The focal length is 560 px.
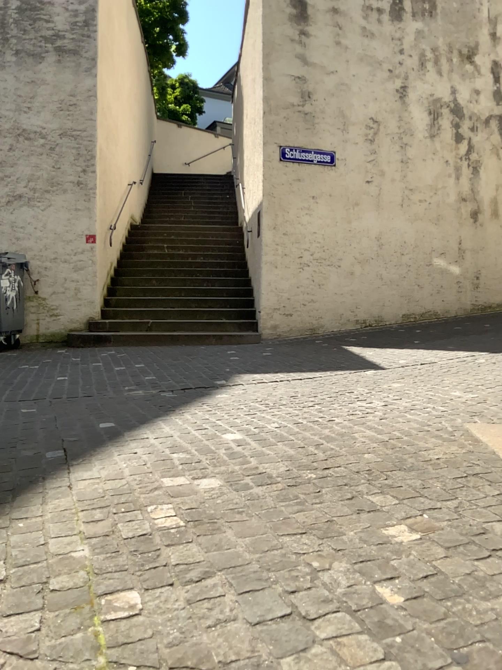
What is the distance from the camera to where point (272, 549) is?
159 cm

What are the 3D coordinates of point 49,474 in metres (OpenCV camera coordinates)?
(-0.80, 0.56, 2.19)

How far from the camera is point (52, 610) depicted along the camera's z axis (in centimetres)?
130

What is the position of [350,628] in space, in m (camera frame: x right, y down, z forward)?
(0.22, 0.66, 1.24)

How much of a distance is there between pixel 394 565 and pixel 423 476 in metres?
0.74

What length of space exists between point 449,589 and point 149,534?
2.82 feet

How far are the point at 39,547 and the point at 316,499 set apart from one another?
0.91m

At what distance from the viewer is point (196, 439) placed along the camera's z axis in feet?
8.97

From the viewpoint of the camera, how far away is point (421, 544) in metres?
1.63

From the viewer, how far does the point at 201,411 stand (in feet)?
11.4

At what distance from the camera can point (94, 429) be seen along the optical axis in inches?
118

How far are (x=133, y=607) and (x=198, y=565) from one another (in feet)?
0.77

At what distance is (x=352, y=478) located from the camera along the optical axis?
2156 mm

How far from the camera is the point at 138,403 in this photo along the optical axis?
3.82 meters

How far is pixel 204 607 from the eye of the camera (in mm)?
1311

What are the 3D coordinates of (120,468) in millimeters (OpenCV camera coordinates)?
(-538, 553, 2268)
